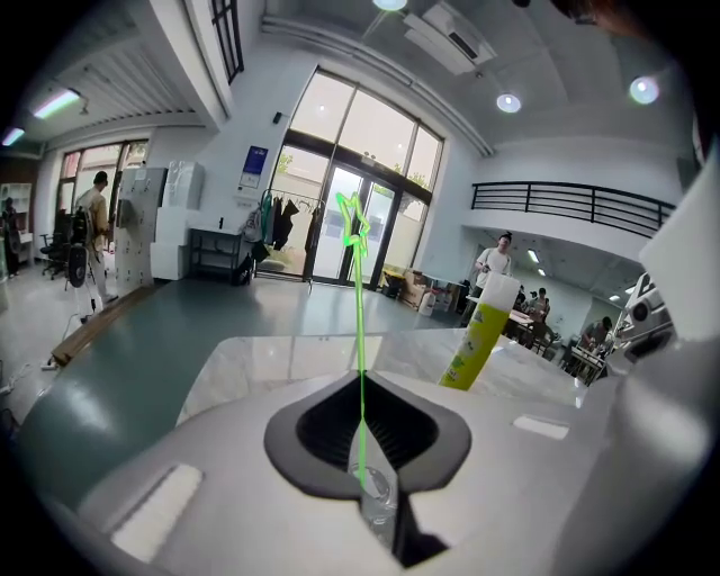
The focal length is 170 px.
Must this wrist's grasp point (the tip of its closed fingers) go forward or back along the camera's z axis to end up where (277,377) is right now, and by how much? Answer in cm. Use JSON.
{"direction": "forward", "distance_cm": 12.4}

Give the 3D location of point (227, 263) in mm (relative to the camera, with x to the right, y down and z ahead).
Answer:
(-2071, -370, 2295)

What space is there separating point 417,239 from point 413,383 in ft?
14.665

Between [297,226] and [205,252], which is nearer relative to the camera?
[205,252]

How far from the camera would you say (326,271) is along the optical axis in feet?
11.463

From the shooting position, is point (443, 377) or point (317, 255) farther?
point (317, 255)

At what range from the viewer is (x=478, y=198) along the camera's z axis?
3.825 metres

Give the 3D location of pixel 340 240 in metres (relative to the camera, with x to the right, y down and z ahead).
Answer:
(-0.367, -0.962, 3.391)

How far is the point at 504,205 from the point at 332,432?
5.261 metres

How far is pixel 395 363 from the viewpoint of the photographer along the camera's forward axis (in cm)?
34.7

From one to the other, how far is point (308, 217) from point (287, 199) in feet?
1.722

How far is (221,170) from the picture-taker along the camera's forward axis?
1.878m

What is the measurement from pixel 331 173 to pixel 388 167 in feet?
4.360

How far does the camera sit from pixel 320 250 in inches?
129.39

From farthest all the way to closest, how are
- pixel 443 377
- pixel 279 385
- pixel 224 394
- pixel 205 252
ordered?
pixel 205 252, pixel 443 377, pixel 279 385, pixel 224 394

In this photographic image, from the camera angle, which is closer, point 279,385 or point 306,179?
point 279,385

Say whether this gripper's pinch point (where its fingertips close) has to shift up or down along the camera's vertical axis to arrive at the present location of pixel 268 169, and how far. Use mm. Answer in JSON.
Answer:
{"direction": "up", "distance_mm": 1926}

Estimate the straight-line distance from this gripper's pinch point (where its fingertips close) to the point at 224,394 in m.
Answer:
0.219

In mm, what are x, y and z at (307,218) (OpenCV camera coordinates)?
(-941, -1274, 2963)

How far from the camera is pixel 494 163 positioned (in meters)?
3.331

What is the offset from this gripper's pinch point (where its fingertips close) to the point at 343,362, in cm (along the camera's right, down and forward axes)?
(-3.6, 9.4, 20.3)

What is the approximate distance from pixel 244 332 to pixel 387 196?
3.632 metres

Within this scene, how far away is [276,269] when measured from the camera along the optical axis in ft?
10.019

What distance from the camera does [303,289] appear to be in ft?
9.468

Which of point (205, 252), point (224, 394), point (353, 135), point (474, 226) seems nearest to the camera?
point (224, 394)

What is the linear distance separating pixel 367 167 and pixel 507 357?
3.724 meters

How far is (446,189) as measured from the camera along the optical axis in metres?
3.621
